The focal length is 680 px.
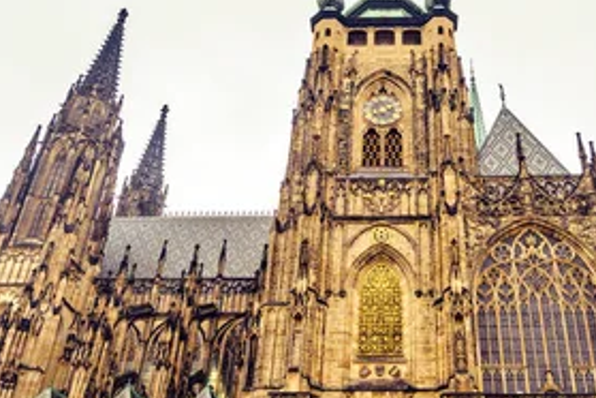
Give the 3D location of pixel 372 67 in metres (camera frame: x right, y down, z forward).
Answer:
(4.08, -7.12, 36.31)

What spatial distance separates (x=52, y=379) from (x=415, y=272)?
20443 mm

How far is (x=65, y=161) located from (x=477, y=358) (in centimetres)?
3075

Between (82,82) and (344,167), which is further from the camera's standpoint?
(82,82)

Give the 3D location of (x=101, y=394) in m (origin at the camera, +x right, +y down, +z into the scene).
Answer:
(-9.76, 9.75, 37.67)

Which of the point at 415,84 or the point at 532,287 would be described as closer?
the point at 532,287

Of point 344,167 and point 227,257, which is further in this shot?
point 227,257

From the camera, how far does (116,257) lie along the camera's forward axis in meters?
47.3

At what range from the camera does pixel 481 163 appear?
34691mm

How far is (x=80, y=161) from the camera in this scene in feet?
151

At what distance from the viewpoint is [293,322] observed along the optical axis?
2808 centimetres

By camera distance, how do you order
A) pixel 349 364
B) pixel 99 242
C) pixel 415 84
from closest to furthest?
1. pixel 349 364
2. pixel 415 84
3. pixel 99 242

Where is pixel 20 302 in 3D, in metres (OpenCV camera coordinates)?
(-14.75, 5.39, 39.91)

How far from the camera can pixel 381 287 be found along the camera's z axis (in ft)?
99.2

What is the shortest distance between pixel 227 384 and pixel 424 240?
1414 centimetres

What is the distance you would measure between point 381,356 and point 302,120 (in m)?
12.0

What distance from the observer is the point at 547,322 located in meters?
28.1

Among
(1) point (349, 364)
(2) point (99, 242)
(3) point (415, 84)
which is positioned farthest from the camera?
(2) point (99, 242)

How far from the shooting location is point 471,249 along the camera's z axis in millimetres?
29379

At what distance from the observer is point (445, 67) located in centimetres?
3433

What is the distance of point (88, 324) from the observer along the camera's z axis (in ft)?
126

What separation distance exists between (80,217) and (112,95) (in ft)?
39.5

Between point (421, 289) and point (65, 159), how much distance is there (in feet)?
90.3
